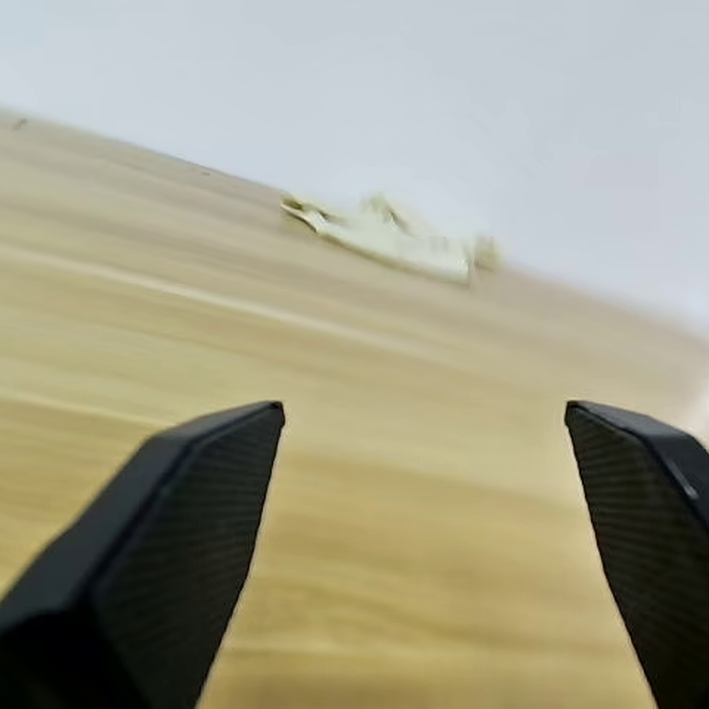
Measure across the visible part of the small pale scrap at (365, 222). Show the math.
Actual size ≈ 24.8 cm
Edge pixels: (303, 198), (480, 268)
Size in pixels = √((480 - 303)² + (268 - 198)²) = 190 px
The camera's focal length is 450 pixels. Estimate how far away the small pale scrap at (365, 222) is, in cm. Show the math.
Distance from the camera = focal length × actual size / size in pixels = 450 × 24.8 / 190 = 58.7 cm
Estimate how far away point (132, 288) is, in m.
0.25
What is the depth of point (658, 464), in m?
0.07
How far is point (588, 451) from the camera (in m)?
0.09
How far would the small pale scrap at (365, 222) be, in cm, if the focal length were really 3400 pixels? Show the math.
Distance from the camera = focal length × actual size / size in pixels = 3400 × 24.8 / 190 = 443.8 cm
